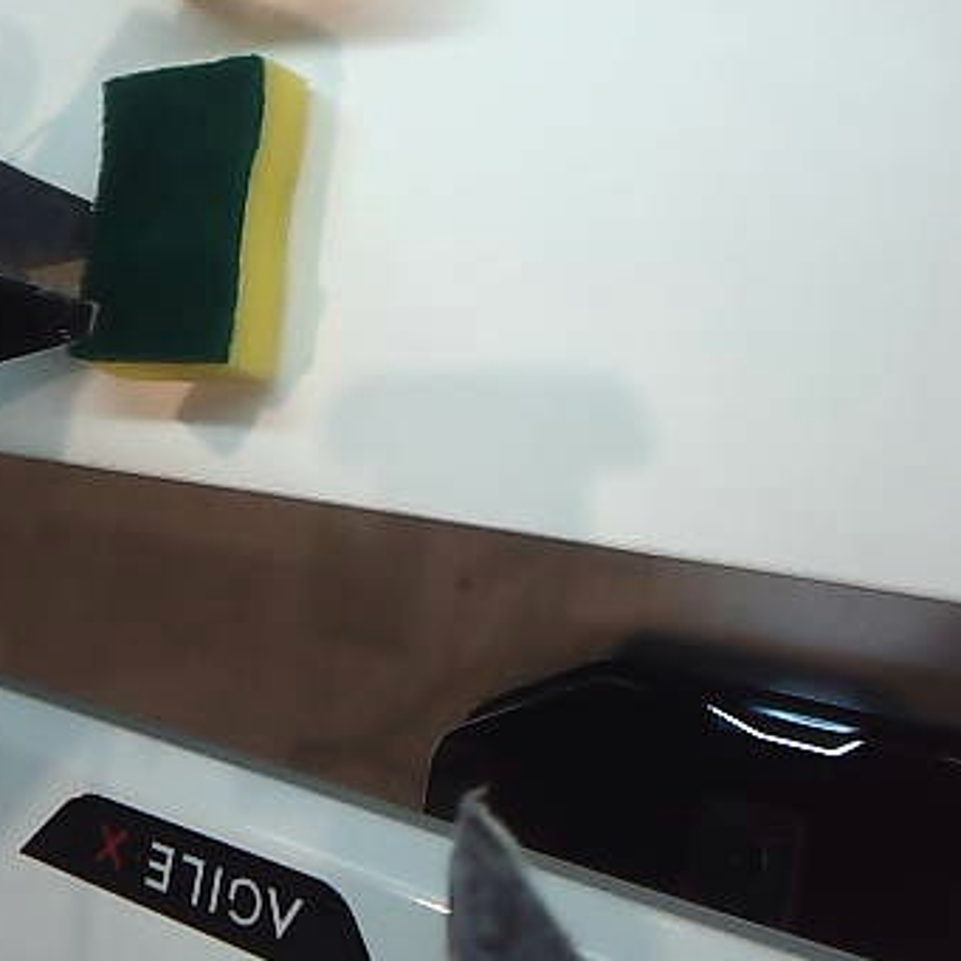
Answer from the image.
- the sponge from gripper fingertips: 34cm
